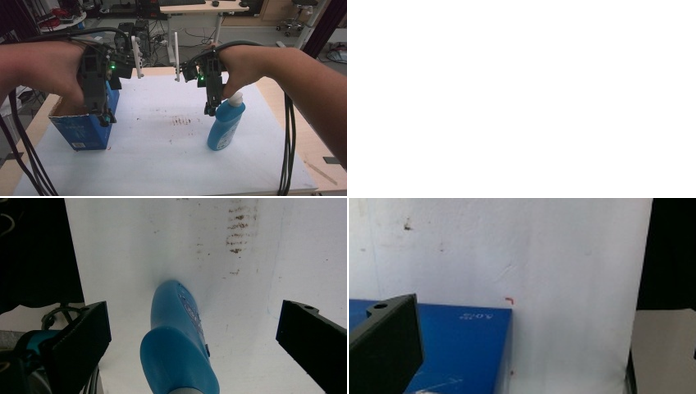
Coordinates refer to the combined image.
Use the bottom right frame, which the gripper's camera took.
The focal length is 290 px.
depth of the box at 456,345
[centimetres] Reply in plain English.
It's roughly 25.2 cm from the lens.
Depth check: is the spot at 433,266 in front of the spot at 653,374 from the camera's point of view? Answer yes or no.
Yes.
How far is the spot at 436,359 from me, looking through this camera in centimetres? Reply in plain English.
Depth: 22.8 cm.
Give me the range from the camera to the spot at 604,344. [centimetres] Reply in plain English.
I'd estimate 34.7 cm.
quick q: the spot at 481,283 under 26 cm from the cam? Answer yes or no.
No.
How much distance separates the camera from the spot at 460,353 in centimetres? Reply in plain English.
It's 23.9 cm away.
